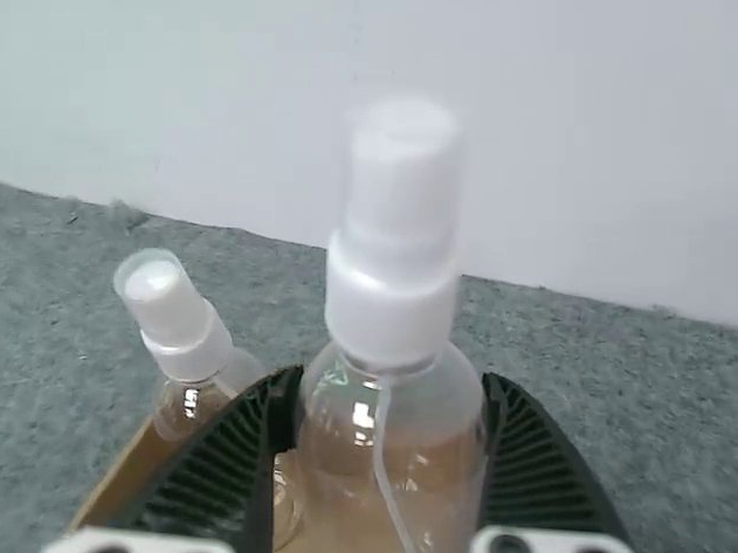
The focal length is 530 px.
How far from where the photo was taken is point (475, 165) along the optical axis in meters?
0.304

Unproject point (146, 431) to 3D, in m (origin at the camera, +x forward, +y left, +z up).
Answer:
(0.214, 0.089, -0.062)

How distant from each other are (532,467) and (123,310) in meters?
0.323

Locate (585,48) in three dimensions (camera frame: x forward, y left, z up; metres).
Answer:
(0.245, -0.101, 0.106)

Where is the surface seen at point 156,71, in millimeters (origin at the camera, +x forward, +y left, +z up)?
(353, 140, 135)

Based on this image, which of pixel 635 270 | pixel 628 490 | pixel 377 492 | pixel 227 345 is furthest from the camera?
pixel 635 270

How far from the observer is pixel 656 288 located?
1.008 feet

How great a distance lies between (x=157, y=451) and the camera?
0.722ft

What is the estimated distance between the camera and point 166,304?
0.141 metres

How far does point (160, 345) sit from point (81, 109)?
12.97 inches

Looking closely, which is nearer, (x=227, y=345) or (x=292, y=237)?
(x=227, y=345)

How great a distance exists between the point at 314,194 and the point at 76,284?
0.593ft

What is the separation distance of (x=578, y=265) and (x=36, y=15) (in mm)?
396

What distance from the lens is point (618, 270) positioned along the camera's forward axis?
1.016 ft

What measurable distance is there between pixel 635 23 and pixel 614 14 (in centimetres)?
1.0

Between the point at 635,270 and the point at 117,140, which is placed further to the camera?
the point at 117,140

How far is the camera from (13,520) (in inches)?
9.60

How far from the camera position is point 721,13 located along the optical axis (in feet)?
0.710

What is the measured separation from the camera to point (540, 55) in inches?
10.02

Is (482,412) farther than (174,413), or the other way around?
(174,413)

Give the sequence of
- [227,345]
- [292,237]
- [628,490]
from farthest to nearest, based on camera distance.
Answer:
[292,237], [628,490], [227,345]

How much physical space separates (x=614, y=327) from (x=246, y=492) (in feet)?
0.902

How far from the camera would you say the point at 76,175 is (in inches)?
17.84
